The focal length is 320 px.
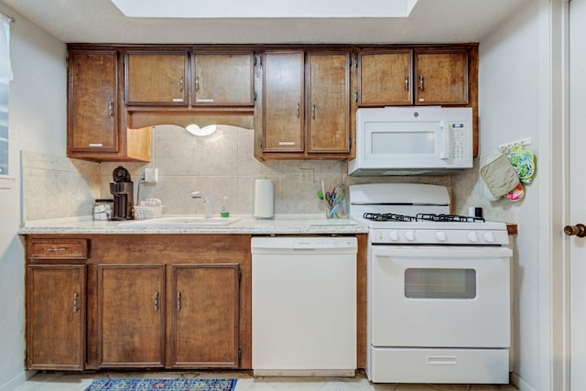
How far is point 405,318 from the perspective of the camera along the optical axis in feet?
5.73

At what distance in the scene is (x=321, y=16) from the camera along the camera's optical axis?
1.87m

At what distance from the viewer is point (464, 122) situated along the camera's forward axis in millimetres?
2100

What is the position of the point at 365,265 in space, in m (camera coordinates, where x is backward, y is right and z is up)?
(-1.86, 0.42, -0.40)

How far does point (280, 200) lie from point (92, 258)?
1304 mm

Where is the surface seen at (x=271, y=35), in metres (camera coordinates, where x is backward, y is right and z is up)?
(-2.06, -0.14, 1.02)

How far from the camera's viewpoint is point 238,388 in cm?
179

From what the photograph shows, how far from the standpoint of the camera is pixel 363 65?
2.18 m

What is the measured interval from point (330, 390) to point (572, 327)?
124 cm

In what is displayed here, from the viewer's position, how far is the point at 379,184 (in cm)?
245

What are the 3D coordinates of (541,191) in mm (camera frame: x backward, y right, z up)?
(-1605, 1241, 18)

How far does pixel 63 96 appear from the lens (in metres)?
2.17

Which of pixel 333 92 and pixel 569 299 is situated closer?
pixel 569 299

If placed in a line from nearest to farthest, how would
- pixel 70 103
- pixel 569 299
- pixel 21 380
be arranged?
1. pixel 569 299
2. pixel 21 380
3. pixel 70 103

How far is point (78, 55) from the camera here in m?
2.19

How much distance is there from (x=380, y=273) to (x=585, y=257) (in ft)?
3.00

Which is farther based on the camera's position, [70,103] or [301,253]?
[70,103]

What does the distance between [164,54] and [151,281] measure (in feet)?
4.88

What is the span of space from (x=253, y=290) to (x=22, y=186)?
146 centimetres

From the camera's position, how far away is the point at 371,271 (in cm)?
179

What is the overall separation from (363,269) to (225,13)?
1674 millimetres

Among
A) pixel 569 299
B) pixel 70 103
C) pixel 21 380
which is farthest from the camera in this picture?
pixel 70 103
